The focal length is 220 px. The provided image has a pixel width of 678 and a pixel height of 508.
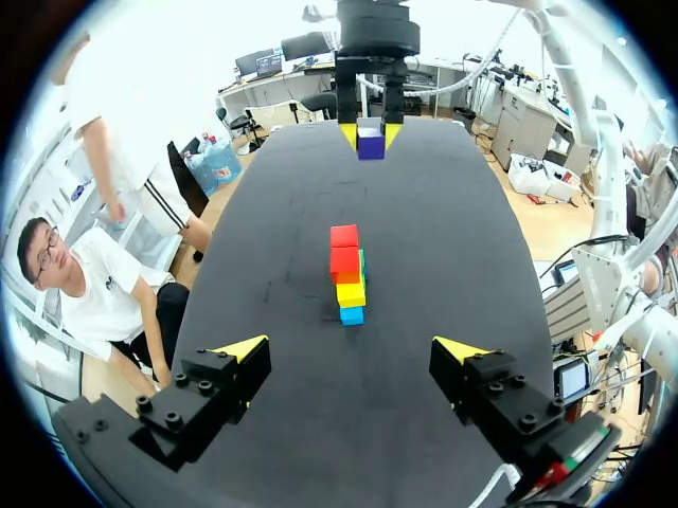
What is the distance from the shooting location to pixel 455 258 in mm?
355

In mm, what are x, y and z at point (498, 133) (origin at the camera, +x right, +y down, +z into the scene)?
(1421, -1191, 1523)

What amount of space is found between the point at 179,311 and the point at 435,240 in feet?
2.22

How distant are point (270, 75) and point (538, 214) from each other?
115.75 inches

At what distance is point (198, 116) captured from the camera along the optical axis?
1.68m

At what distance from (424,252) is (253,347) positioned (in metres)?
0.33

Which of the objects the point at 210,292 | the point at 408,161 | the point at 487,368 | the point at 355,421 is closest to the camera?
the point at 487,368

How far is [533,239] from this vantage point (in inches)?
46.36

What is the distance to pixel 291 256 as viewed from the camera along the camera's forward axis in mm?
389

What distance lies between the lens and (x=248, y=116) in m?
1.37

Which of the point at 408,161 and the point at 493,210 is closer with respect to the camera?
the point at 493,210

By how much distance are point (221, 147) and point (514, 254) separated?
84.90 inches

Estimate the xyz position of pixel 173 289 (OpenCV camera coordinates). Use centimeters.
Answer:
(-53.4, 9.3, 51.8)

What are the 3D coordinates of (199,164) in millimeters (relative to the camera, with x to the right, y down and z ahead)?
(-1324, -834, 1520)

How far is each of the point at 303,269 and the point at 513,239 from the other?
0.41 m

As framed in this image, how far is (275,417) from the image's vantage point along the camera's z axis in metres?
0.25

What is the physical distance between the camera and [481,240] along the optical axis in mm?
368

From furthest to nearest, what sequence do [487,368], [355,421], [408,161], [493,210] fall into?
[408,161] > [493,210] > [355,421] > [487,368]

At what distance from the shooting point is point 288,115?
4.327 ft

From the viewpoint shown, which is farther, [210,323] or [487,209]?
[487,209]

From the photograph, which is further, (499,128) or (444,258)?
(499,128)

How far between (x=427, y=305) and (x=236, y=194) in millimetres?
510

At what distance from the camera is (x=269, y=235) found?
419 mm
